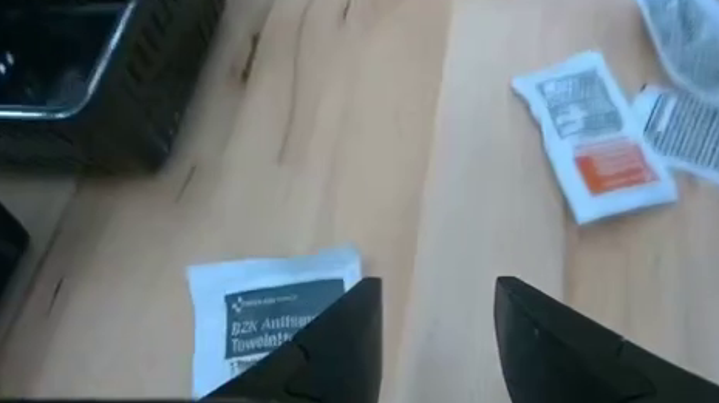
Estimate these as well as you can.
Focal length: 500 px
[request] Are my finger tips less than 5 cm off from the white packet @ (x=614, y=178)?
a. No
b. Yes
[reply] a
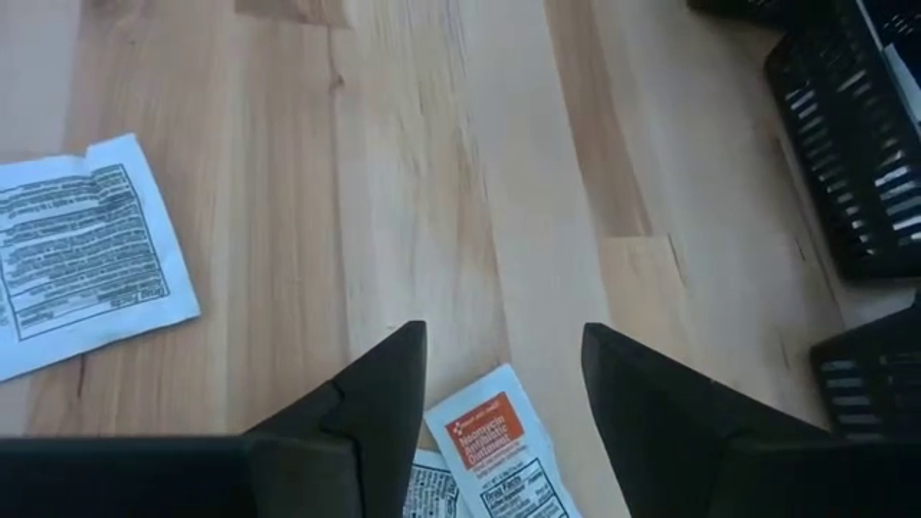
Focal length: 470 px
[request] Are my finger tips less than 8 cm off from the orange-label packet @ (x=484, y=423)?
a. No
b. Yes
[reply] b
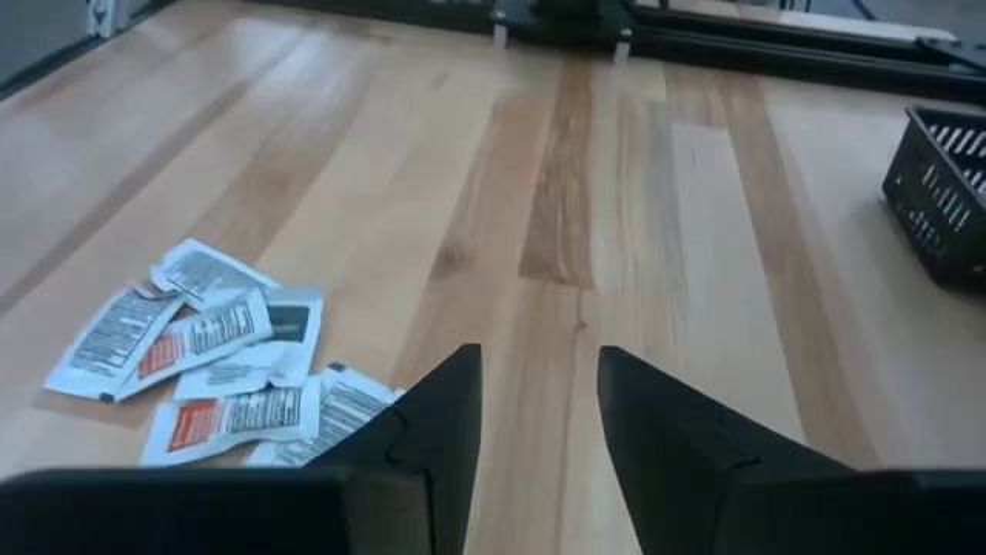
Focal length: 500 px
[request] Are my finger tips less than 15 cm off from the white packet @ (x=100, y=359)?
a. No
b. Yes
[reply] a
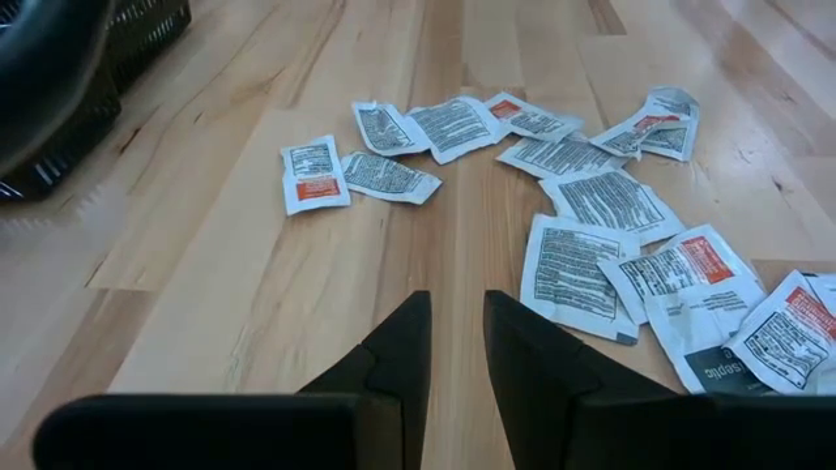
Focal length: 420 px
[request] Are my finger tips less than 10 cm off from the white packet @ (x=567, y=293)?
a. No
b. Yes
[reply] b
